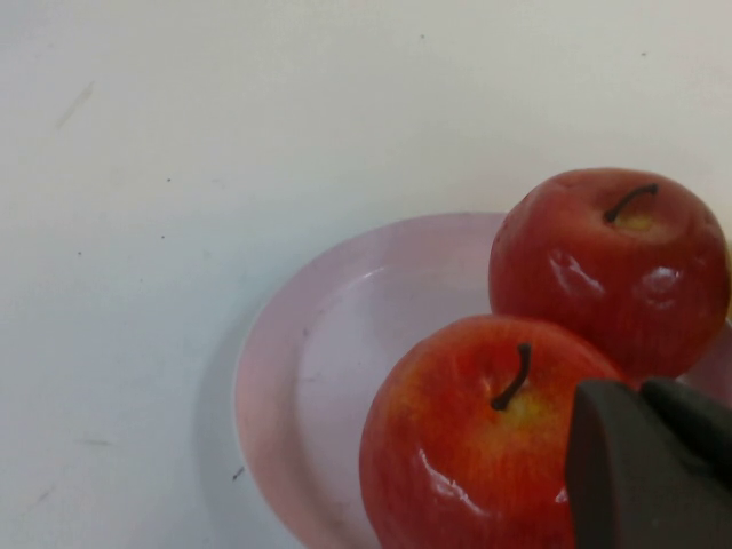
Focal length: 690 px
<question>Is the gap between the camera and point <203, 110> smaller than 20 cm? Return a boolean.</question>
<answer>false</answer>
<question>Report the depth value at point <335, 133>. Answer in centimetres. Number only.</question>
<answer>42.5</answer>
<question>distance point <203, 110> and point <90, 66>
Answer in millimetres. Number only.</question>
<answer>128</answer>
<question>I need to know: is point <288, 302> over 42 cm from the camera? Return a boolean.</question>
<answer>false</answer>
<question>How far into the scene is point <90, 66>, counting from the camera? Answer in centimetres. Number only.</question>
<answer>52.5</answer>
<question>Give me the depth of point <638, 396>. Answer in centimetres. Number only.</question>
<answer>10.3</answer>
